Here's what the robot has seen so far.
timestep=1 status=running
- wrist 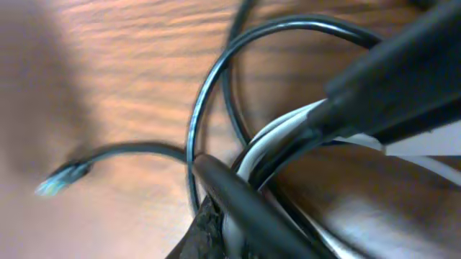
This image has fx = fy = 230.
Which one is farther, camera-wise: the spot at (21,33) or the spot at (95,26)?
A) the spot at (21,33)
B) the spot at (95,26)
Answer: A
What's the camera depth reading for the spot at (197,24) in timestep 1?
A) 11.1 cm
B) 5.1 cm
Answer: A
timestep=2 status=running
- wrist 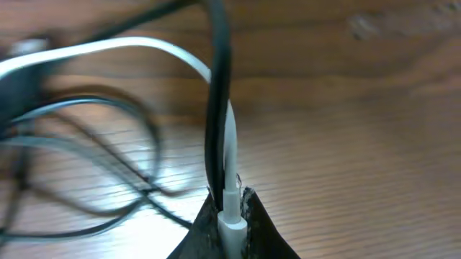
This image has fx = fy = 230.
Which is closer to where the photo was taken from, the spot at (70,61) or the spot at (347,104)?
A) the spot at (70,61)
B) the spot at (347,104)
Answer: A
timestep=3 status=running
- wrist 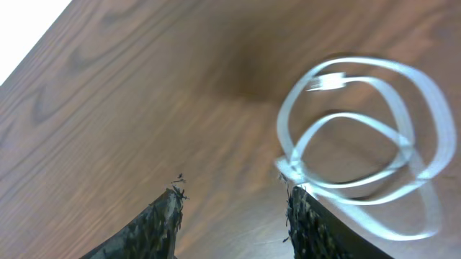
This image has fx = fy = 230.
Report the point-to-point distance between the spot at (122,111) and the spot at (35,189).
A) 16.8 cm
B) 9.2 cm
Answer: A
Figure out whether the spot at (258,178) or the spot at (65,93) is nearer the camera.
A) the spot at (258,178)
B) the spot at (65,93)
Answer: A
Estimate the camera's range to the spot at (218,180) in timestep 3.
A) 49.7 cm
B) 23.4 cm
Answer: B
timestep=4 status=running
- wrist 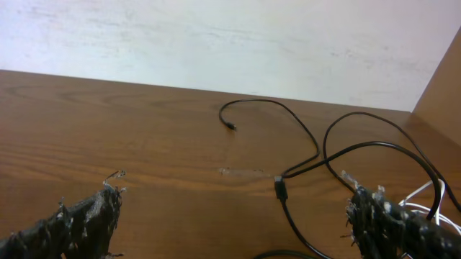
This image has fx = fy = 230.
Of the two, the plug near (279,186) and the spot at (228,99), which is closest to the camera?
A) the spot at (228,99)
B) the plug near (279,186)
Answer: B
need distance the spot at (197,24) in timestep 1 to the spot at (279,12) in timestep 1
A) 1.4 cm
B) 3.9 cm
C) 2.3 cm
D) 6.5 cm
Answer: B
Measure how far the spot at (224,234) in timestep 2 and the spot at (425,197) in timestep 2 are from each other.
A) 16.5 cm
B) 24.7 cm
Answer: A
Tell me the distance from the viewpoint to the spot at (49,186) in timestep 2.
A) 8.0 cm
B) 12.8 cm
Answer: B
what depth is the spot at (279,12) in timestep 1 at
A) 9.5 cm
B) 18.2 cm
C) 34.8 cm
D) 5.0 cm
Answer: A
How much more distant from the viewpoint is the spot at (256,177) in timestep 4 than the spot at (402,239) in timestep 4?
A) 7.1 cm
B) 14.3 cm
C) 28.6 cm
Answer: C
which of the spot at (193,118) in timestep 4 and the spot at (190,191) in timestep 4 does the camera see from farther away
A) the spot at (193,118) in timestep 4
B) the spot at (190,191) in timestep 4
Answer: A
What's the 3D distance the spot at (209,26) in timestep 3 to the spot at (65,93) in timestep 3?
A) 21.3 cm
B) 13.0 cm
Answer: A
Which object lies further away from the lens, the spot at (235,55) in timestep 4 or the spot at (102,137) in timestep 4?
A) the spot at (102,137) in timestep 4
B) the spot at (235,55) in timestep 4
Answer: B
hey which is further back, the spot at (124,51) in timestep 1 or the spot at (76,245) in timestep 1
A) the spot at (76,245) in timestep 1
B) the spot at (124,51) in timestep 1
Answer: A
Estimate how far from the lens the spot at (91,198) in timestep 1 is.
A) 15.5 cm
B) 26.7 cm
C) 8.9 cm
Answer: A
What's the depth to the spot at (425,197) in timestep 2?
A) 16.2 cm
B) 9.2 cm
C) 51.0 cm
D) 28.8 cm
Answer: A
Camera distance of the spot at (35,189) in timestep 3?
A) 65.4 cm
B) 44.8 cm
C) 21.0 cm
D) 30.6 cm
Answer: D
